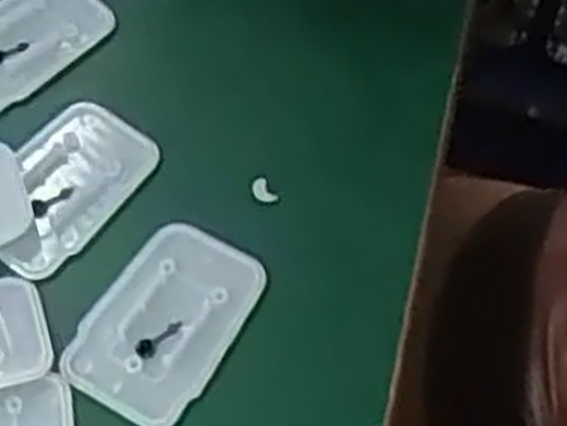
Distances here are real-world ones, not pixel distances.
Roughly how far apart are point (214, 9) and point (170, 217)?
3.72 inches

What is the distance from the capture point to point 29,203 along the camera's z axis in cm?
37.8

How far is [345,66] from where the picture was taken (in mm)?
437

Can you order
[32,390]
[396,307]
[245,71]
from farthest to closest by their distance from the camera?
1. [245,71]
2. [396,307]
3. [32,390]

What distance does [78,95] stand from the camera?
405 millimetres

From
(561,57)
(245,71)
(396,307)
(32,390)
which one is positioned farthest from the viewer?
(561,57)

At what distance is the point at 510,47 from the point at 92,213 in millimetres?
408

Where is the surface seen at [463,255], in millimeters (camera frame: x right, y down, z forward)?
(84, 20, 531)

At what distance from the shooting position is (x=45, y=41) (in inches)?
16.22

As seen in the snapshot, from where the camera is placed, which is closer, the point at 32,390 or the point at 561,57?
the point at 32,390

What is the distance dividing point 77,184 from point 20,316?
0.05m

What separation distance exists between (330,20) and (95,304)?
0.506 feet

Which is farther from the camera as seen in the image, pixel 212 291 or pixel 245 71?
pixel 245 71

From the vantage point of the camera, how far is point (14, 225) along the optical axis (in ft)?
1.21

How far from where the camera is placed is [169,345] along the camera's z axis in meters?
0.36

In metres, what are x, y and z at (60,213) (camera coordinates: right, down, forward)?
(-0.077, 0.000, 0.379)

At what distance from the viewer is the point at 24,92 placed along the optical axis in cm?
40.7

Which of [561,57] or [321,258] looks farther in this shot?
[561,57]

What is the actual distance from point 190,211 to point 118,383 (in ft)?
0.23

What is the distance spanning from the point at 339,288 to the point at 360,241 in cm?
2.0

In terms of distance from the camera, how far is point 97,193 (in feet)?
1.26

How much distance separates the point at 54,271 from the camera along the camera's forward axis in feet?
1.22

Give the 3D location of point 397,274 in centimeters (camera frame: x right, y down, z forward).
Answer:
(3.8, 2.1, 38.2)
